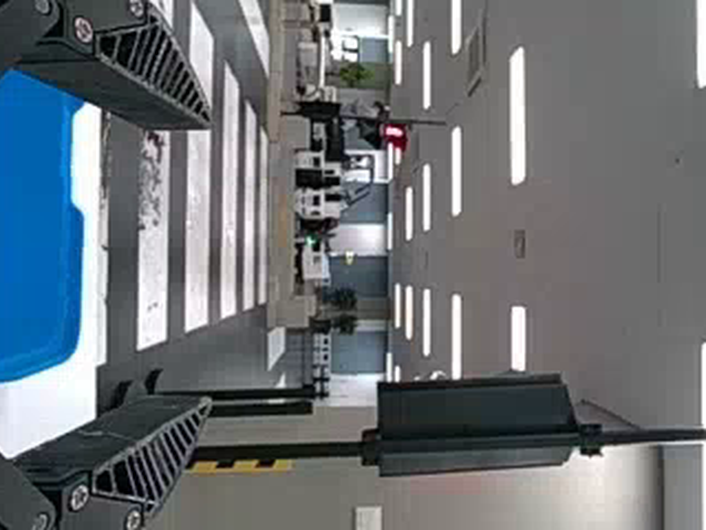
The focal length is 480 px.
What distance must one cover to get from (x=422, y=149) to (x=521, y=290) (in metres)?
4.654

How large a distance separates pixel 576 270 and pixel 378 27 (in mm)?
7644

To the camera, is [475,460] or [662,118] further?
[662,118]

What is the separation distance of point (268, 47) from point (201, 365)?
4394 mm

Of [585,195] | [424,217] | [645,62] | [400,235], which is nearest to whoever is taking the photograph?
[645,62]

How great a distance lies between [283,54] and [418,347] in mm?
5059

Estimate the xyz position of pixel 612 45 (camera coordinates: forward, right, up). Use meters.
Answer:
(2.840, 1.613, 1.369)

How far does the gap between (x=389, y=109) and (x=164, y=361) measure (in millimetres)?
7651

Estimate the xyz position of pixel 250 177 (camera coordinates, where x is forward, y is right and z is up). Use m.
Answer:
(5.115, -1.071, 0.921)

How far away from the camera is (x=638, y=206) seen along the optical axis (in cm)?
258.6

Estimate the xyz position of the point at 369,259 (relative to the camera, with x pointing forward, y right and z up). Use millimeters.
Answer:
(10180, 370, 117)

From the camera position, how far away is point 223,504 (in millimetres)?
2211

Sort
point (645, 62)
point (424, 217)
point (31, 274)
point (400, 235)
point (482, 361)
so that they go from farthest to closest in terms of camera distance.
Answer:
1. point (400, 235)
2. point (424, 217)
3. point (482, 361)
4. point (645, 62)
5. point (31, 274)

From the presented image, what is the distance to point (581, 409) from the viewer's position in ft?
10.095

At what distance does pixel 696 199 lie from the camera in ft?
7.048

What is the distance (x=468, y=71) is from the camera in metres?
5.955

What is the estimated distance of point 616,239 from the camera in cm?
279.2

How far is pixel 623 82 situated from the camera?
2.735 metres

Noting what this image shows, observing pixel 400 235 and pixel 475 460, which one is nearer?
pixel 475 460

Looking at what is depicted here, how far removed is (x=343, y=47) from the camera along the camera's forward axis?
919.4 centimetres

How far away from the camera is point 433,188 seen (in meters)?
7.698

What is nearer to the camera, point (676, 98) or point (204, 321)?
point (676, 98)

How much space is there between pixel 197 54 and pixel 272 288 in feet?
11.024
